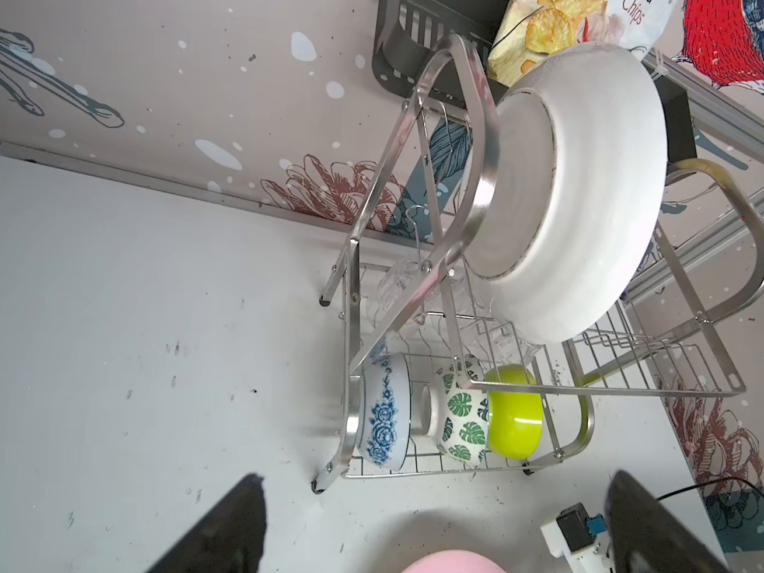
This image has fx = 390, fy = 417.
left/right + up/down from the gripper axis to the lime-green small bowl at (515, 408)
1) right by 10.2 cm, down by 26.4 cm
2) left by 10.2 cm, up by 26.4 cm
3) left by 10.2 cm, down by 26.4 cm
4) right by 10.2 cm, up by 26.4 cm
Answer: 1
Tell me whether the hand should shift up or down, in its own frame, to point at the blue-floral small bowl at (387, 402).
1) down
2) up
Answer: 1
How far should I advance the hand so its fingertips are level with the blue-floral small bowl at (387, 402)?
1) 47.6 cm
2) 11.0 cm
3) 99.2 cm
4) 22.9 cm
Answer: 4
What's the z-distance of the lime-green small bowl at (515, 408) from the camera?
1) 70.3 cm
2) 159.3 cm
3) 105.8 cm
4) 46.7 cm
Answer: 4
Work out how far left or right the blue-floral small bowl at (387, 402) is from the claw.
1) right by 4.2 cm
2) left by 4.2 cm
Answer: 2
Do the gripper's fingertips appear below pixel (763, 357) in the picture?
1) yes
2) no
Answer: 1
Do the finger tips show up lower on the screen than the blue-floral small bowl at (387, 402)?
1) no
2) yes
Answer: 2
